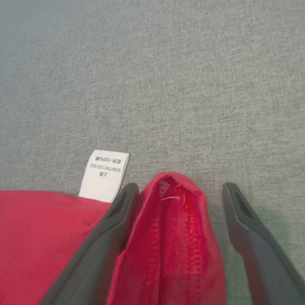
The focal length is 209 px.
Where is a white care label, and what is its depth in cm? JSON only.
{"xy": [104, 176], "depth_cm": 12.1}
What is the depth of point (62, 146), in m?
0.139
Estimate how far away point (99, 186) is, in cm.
12.0
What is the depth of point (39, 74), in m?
0.172
